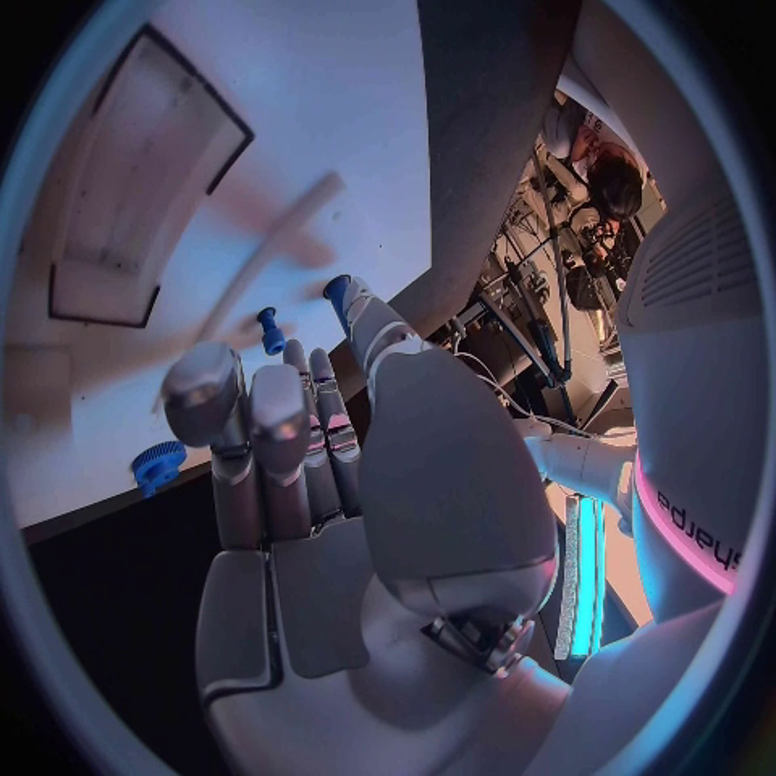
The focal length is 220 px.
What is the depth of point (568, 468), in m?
0.340
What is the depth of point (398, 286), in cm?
22.4
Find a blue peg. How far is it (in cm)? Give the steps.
Pixel: (270, 328)
Endpoints: (264, 310), (278, 353)
Size in the image = √((278 − 264)² + (353 − 310)²) = 45 px
Actual size ≈ 2.3 cm
Distance from the camera = focal length × actual size / size in the image = 220 × 2.3 / 45 = 11.2 cm
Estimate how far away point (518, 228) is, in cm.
209.3
